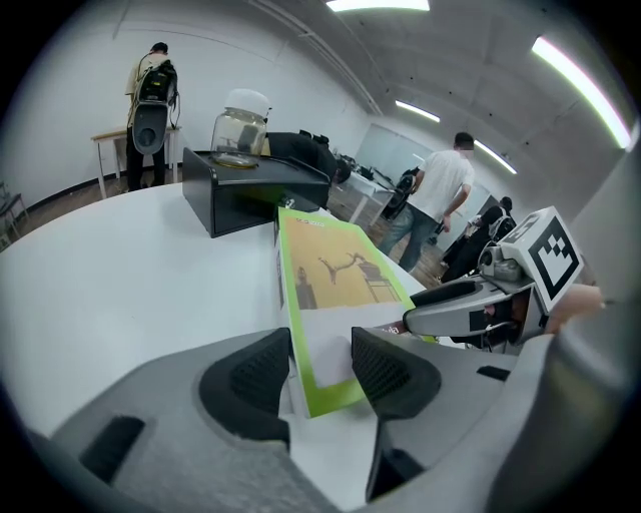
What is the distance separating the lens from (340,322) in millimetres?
123

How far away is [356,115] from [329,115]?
4.013 ft

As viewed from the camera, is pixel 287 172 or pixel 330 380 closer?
pixel 330 380

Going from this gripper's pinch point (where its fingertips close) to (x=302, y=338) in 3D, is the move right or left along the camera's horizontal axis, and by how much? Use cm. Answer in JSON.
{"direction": "left", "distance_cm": 2.1}

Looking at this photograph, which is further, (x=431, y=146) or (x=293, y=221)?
(x=431, y=146)

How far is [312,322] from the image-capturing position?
115 mm

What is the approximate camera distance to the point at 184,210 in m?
0.180

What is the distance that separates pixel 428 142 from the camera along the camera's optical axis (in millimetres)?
3361

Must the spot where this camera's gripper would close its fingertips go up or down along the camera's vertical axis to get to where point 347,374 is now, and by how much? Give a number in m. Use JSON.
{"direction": "down", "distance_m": 0.042}

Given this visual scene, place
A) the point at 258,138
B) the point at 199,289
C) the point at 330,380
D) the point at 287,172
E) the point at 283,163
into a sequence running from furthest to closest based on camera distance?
the point at 283,163, the point at 287,172, the point at 258,138, the point at 199,289, the point at 330,380

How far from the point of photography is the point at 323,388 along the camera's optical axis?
0.080 metres

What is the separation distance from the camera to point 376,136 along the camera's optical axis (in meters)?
4.266

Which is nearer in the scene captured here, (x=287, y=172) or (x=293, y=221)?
(x=293, y=221)

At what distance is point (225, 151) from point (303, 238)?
0.168 metres

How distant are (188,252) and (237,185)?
0.096 m

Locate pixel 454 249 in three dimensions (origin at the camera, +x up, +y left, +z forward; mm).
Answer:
(102, -3108, 2848)

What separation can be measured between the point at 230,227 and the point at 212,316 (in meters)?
0.116

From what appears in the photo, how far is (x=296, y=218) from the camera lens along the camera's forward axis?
222mm

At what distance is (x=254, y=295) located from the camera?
0.144m

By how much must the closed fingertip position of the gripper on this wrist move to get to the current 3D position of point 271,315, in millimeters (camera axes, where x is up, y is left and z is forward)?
(-6, 55, 27)

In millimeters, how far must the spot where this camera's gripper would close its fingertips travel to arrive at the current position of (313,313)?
18

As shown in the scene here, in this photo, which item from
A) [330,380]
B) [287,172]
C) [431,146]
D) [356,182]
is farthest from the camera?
[431,146]

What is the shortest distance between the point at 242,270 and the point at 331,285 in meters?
0.099

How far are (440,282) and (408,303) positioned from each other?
2.946 m

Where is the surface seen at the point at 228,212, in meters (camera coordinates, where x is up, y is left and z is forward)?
(0.050, 0.111, 0.164)

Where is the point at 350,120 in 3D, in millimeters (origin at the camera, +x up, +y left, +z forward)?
(4165, -914, 3753)

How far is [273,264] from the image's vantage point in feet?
0.603
